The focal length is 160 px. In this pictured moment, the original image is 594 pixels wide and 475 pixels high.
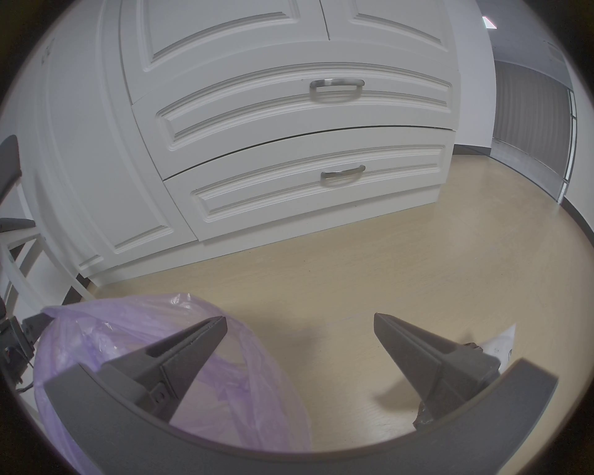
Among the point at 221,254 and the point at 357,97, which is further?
the point at 221,254

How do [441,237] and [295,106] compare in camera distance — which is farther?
[441,237]

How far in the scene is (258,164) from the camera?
0.309 m

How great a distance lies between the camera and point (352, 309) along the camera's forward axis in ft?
0.909

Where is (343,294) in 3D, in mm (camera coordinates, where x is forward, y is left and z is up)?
(305, -93, -113)

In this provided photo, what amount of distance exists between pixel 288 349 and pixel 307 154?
37.8cm

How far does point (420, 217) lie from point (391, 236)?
154 millimetres

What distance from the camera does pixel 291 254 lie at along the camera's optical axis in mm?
414

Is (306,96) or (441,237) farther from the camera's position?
(441,237)

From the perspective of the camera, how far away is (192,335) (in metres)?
0.060

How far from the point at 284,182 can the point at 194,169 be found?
0.651 ft

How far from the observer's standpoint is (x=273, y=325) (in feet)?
0.933

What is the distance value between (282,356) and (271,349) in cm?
2.5

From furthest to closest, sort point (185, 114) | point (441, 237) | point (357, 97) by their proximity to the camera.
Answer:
point (441, 237) → point (357, 97) → point (185, 114)

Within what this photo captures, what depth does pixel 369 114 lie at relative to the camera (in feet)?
0.883

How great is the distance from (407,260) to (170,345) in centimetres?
42.0

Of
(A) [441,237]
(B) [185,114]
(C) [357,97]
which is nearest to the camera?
(B) [185,114]

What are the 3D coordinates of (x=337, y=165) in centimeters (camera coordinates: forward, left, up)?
(33.5, -8.9, 16.3)

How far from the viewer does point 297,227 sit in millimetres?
434

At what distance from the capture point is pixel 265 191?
13.74 inches

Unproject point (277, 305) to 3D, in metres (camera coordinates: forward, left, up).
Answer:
(0.314, 0.040, -0.139)

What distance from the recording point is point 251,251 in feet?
1.478

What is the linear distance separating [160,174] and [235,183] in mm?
176
